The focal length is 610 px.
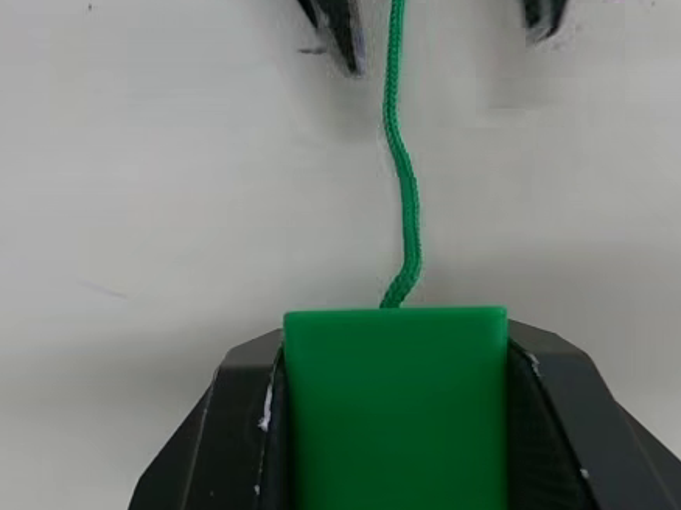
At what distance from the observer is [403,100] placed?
108 millimetres

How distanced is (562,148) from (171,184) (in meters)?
0.070

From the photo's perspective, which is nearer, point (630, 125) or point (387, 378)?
point (387, 378)

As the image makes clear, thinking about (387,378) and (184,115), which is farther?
(184,115)

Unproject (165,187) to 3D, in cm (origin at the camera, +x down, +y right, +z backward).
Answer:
(-1.2, -3.1, -10.9)

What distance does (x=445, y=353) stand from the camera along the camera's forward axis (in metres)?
0.078

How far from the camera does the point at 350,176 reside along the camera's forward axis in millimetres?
111

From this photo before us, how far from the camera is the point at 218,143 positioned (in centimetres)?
11.1

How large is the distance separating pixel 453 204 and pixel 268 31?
47mm

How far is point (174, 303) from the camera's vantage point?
0.106 m

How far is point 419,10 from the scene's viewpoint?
11.1cm

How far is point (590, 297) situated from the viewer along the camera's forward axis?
0.347 ft

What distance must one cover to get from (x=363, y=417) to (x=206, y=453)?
0.022 meters

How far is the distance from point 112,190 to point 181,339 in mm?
30

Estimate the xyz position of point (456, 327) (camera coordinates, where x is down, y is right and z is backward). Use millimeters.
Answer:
(9, 15, -79)

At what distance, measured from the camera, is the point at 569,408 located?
65 millimetres

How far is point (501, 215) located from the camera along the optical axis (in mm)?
107

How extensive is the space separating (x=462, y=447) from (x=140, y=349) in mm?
58

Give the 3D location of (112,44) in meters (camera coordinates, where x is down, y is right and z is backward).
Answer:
(-0.039, -0.042, -0.113)

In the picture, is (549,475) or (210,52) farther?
(210,52)

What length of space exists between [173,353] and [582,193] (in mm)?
77
